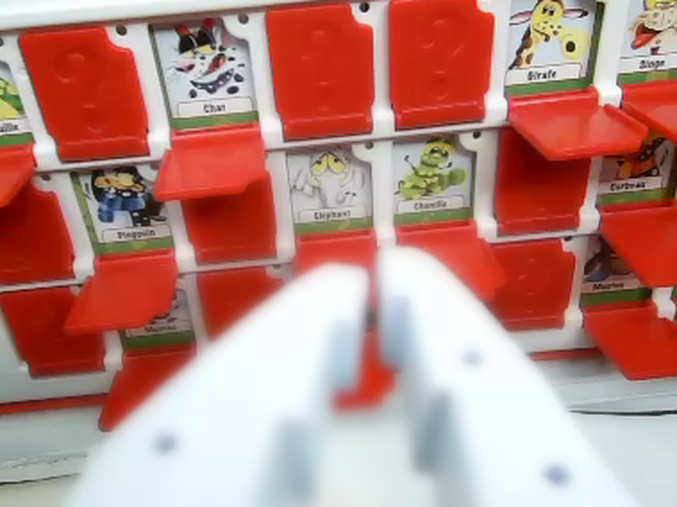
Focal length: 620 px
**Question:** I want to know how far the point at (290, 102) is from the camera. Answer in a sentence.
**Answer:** The distance between the camera and the point at (290, 102) comes out to 6.6 inches.

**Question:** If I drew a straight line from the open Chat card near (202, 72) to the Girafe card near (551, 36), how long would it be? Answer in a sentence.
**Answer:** The Euclidean distance from the open Chat card near (202, 72) to the Girafe card near (551, 36) measures 3.9 inches.

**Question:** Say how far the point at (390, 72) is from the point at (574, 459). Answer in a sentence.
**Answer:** In the real scene, the point at (390, 72) and the point at (574, 459) are separated by 4.9 inches, point to point.

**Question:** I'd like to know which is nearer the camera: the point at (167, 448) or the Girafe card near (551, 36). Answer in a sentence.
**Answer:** Of the Girafe card near (551, 36) and the point at (167, 448), the one nearer the lens is the point at (167, 448).

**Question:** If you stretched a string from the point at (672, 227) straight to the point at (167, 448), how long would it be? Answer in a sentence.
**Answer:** Taking depth into account, the point at (672, 227) and the point at (167, 448) are 7.0 inches apart.

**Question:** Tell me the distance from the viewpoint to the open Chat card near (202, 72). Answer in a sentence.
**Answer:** The picture puts the open Chat card near (202, 72) at a depth of 6.6 inches.

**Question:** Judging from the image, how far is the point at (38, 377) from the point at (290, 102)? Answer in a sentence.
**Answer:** Going straight from the point at (38, 377) to the point at (290, 102) covers 5.2 inches.

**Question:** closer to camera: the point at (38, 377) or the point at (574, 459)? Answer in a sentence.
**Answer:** When the point at (38, 377) and the point at (574, 459) are compared by distance to the camera, the closer is the point at (574, 459).

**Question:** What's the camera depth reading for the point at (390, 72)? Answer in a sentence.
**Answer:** Seen from the camera, the point at (390, 72) lies at a depth of 6.6 inches.

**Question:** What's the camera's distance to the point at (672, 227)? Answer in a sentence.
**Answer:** The camera is separated from the point at (672, 227) by 7.6 inches.

